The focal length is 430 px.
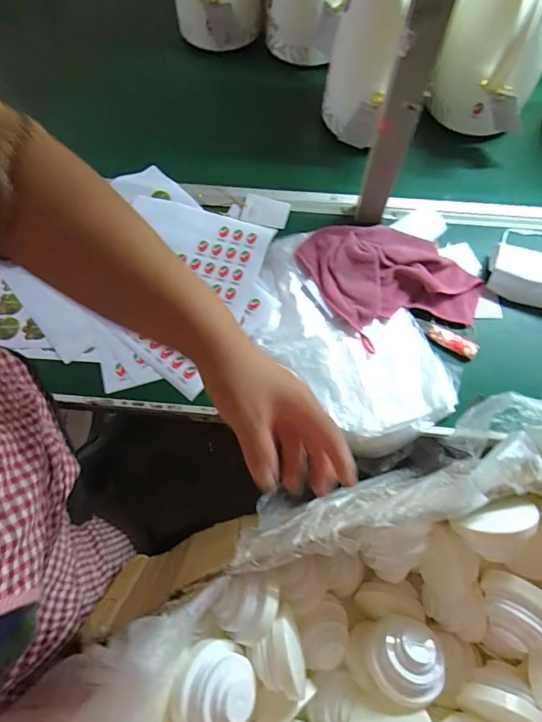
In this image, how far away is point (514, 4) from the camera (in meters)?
0.625

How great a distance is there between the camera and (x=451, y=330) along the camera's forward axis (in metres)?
0.609

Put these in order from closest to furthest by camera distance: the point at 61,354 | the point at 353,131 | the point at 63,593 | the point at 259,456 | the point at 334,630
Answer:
the point at 259,456 < the point at 63,593 < the point at 334,630 < the point at 61,354 < the point at 353,131

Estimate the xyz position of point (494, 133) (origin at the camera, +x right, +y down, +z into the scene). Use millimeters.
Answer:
(376, -383, 734)

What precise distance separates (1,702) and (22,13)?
120.2 cm

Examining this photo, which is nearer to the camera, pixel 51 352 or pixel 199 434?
pixel 51 352

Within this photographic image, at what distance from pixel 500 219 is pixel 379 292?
0.813 ft

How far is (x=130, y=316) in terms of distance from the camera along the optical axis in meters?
0.333

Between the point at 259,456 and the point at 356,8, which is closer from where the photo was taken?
the point at 259,456

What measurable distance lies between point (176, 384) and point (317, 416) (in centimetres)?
31.6

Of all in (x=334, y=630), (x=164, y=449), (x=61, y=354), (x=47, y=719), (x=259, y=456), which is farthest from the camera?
(x=164, y=449)

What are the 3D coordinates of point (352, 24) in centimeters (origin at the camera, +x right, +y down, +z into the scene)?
(12.8, -53.1, 68.6)

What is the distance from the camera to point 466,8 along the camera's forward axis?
66.4 centimetres

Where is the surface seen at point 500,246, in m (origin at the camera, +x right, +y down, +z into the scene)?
(0.341, -0.170, 0.647)

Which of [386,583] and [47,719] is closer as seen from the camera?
[47,719]

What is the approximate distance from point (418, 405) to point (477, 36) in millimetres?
637

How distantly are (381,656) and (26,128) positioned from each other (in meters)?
0.609

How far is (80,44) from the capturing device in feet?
2.982

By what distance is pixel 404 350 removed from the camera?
58.7cm

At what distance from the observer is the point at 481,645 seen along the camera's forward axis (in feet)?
1.703

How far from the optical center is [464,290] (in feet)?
2.050

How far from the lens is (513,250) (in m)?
0.641

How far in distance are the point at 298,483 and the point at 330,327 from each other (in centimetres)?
29.1
